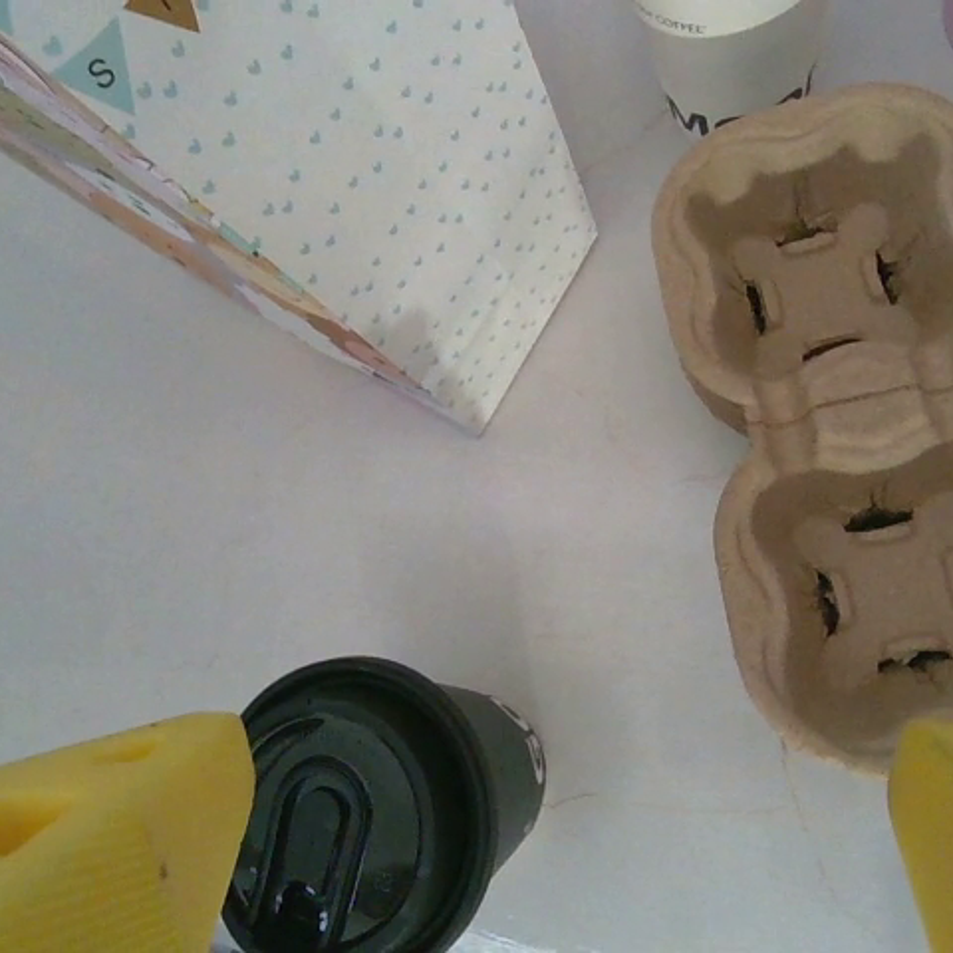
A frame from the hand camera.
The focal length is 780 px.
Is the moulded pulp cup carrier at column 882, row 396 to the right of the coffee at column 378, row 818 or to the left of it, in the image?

right

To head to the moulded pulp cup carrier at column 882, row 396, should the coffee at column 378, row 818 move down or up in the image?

up

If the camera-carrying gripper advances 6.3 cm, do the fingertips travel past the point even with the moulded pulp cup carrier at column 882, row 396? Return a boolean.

false

